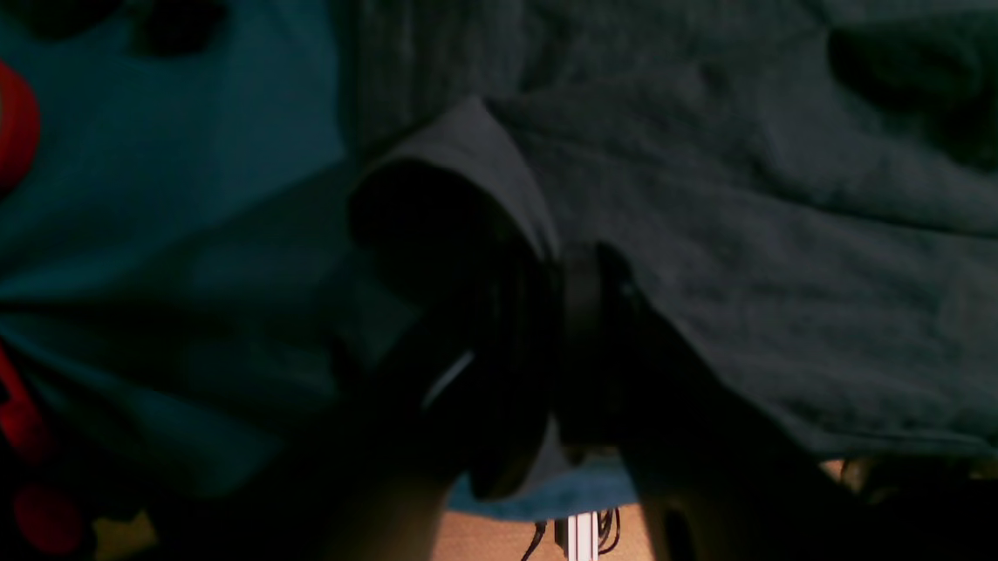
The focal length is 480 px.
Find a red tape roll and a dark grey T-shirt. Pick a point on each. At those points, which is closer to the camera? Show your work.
Red tape roll: pixel (8, 132), depth ~ 13.1 cm
Dark grey T-shirt: pixel (816, 263), depth ~ 17.0 cm
Comparison: 13.1 < 17.0
Answer: red tape roll
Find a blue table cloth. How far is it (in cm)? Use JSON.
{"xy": [178, 218], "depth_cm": 14.6}
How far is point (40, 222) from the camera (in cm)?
14.0
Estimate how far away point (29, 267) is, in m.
0.140
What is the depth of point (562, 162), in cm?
15.4
